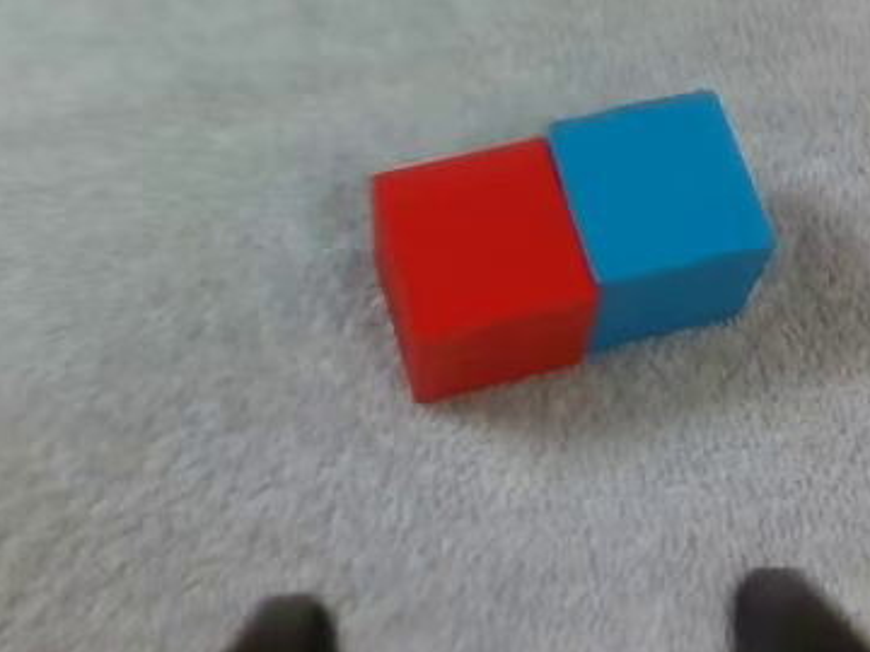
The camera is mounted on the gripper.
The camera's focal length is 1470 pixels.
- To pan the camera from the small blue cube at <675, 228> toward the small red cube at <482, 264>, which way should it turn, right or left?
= left
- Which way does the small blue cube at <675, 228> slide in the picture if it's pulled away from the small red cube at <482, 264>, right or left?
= right
